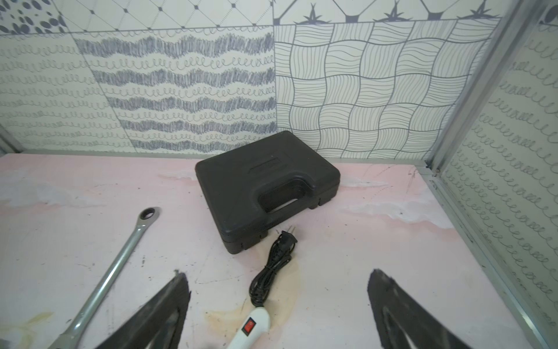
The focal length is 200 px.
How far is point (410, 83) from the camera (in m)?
0.399
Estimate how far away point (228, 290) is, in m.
0.282
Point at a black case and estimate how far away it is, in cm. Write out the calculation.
Pixel: (266, 188)
Edge pixels: (210, 211), (327, 161)
Span in the image = sqrt((327 - 210)^2 + (211 - 161)^2) = 127 px
Real span ≈ 22.8 cm
Distance = focal length * real span / span in the image = 200 * 22.8 / 127 = 35.9 cm
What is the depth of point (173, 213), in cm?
38.6
